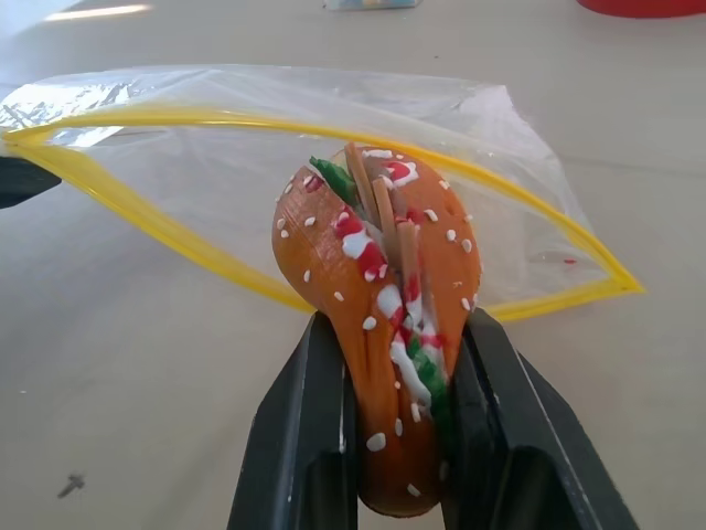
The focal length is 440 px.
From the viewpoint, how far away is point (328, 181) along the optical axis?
0.275ft

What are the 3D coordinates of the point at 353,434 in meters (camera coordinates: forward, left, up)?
(0.057, -0.001, -0.022)

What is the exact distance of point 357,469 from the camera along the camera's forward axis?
0.205 feet

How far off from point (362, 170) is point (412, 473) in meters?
0.052

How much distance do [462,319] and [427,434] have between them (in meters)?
0.019

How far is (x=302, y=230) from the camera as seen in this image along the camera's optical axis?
80mm

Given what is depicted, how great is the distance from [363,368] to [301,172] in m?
0.045

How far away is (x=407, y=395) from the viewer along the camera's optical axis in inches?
2.46

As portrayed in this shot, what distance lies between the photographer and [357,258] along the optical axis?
6.9 cm

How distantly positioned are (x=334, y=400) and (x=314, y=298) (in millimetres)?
20

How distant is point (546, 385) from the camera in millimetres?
63

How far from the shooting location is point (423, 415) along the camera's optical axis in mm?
62

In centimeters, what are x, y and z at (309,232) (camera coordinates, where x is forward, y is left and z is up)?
(7.8, 0.7, 0.6)

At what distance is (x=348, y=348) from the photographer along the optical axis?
0.066 m
